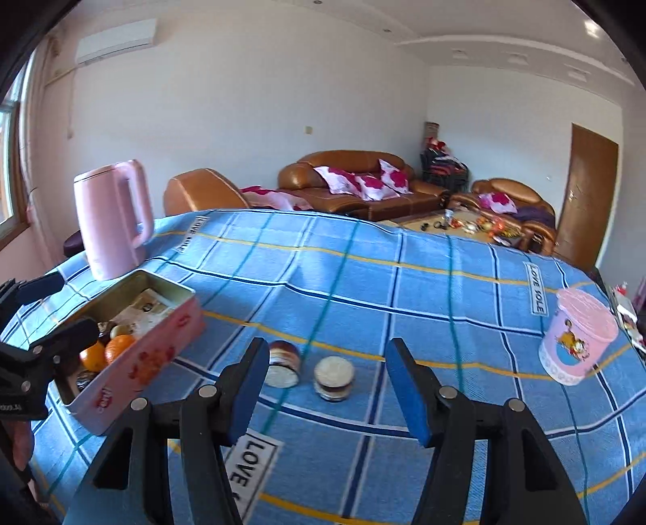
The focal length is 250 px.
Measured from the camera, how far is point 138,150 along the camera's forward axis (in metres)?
1.470

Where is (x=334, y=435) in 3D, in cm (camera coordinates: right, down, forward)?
(0.7, 12.1, 16.4)

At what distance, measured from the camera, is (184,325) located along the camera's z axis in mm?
226

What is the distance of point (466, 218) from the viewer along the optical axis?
1.766 m

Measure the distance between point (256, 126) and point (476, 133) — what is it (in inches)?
130.67

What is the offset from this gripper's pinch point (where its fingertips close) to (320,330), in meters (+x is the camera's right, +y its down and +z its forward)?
(-0.007, 0.020, 0.136)

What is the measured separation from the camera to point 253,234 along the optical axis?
412 millimetres

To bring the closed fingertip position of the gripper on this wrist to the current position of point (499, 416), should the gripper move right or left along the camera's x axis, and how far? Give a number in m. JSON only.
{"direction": "right", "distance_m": 0.056}

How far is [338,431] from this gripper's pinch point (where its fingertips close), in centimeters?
9.2

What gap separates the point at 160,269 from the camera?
0.366m

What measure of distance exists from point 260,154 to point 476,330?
2.524 m

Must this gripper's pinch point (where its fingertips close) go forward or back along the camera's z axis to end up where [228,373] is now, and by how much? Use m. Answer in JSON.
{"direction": "back", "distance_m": 0.047}

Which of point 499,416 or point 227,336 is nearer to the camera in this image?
point 499,416

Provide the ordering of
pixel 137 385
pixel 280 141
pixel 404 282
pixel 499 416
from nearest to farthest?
pixel 499 416 → pixel 137 385 → pixel 404 282 → pixel 280 141

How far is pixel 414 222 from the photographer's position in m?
1.693

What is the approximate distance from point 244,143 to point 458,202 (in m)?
2.652

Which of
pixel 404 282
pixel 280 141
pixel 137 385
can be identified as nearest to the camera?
pixel 137 385

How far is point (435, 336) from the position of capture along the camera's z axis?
0.252m

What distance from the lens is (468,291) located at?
0.301m

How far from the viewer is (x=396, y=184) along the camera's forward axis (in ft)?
8.951

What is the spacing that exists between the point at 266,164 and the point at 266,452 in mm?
2599

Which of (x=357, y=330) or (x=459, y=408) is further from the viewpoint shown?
(x=357, y=330)

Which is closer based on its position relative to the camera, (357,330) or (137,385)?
(137,385)

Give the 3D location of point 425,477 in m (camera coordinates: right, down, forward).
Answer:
(0.072, 0.143, 0.124)

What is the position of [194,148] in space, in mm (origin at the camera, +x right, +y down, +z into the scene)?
(-1196, -1181, 1809)

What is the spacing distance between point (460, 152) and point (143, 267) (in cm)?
439.3

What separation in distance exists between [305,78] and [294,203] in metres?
1.822
